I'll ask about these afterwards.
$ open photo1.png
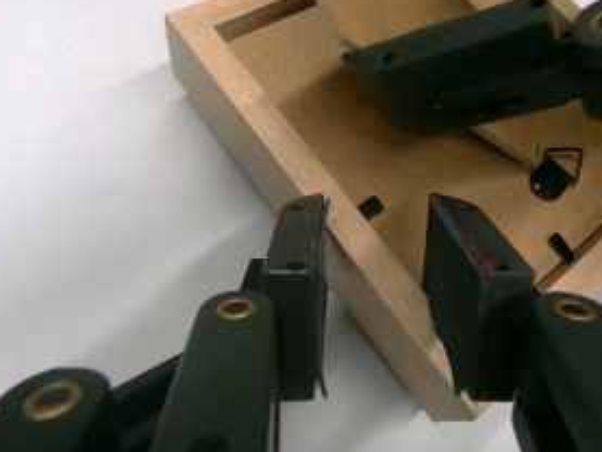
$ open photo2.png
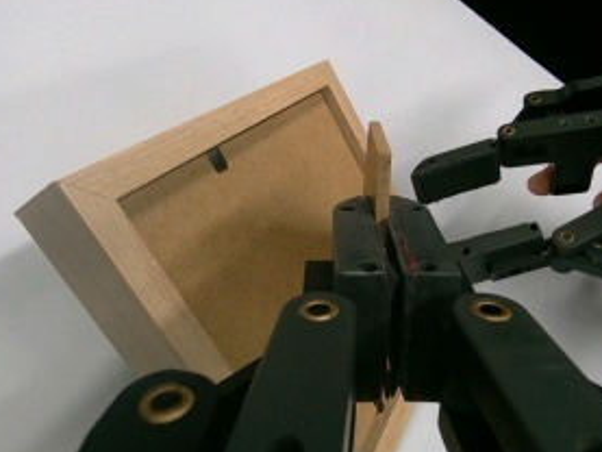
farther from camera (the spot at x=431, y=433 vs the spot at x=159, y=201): spot at x=431, y=433
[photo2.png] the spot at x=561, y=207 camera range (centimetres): 31.5
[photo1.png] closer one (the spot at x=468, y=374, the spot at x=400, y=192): spot at x=468, y=374
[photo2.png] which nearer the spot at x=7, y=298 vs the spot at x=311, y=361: spot at x=311, y=361
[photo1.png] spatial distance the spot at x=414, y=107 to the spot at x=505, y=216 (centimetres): 3.8
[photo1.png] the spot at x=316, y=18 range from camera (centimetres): 13.2
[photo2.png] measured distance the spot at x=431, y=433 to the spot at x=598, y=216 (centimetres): 11.3
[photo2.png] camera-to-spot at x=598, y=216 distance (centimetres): 16.8
